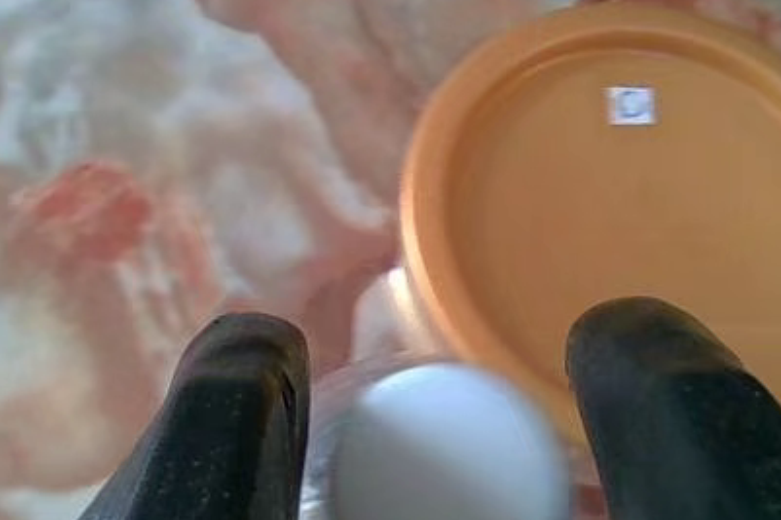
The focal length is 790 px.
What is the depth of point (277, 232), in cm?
24.6
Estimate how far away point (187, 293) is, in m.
0.237
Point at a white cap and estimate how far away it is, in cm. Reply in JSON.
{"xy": [448, 474], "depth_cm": 8.8}
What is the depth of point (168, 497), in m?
0.064
